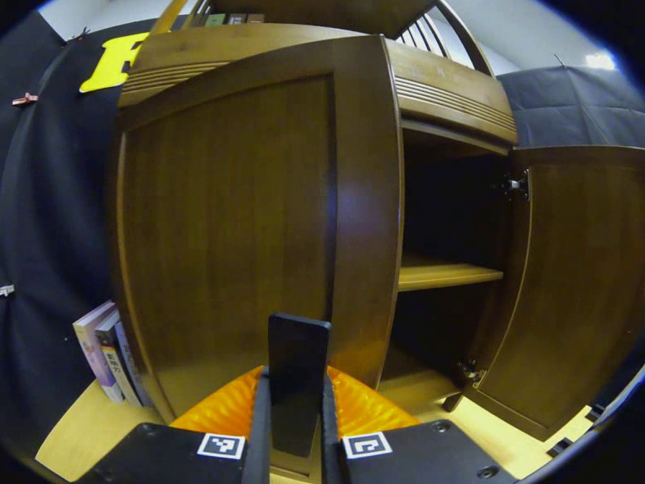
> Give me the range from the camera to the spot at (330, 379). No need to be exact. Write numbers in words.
Twelve centimetres.
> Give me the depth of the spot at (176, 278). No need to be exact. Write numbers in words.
Nineteen centimetres.
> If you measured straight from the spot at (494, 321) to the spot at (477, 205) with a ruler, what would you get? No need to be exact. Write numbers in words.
Twenty-four centimetres.
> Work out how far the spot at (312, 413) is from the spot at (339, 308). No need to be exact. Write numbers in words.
Seven centimetres.
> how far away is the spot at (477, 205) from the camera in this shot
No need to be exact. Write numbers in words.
Forty-three centimetres.
